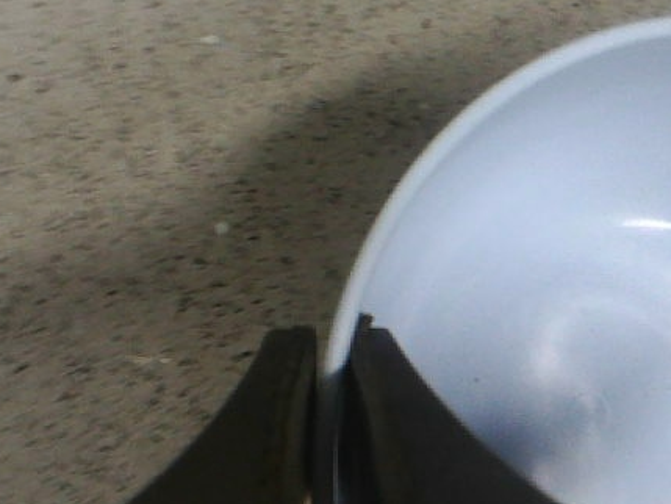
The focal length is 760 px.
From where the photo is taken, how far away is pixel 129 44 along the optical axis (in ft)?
0.793

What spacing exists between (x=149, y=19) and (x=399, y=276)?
0.145 metres

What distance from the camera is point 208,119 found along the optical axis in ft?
0.795

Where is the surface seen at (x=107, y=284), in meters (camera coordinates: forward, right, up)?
(0.232, -0.069, -0.010)

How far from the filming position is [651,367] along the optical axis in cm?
16.7

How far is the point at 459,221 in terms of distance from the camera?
149mm

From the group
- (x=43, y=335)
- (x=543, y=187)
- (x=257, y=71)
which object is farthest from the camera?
(x=257, y=71)

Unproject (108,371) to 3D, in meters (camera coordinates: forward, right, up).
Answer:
(0.228, -0.067, -0.035)

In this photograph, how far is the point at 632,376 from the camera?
16.7cm

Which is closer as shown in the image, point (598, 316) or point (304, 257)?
point (598, 316)

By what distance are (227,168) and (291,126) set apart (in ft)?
0.082

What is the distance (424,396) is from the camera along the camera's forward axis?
0.319 feet

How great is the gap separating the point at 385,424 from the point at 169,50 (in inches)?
7.29

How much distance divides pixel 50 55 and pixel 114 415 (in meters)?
0.112

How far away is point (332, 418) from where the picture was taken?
0.113 meters

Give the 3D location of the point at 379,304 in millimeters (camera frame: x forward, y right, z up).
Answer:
(142, 8, -10)

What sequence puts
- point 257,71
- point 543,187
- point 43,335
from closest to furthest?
point 543,187 < point 43,335 < point 257,71

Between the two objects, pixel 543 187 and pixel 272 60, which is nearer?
pixel 543 187

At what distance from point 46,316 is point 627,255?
0.529ft

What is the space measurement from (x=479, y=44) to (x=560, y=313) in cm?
12.7

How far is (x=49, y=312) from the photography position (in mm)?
228

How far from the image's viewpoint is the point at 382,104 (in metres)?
0.252

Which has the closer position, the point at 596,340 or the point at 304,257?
the point at 596,340
